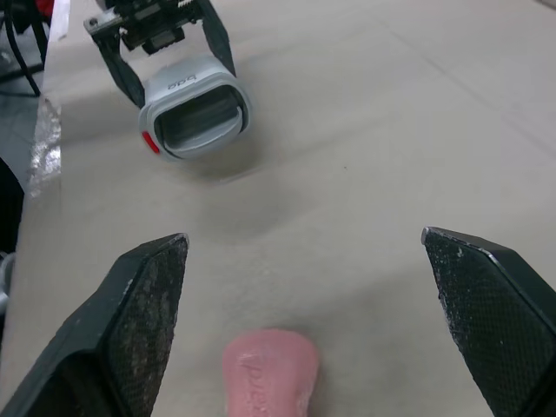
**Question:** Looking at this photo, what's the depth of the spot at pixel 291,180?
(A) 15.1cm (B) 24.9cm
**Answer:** B

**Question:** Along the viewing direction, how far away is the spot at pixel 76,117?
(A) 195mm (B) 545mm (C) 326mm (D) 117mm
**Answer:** C

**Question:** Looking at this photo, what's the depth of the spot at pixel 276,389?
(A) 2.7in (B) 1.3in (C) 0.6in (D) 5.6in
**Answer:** D

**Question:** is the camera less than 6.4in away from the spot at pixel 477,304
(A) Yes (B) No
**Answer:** A

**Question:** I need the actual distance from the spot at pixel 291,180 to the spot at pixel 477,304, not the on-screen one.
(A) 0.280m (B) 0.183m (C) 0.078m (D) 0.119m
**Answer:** B

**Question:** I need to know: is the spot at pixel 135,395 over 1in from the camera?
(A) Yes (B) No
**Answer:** A

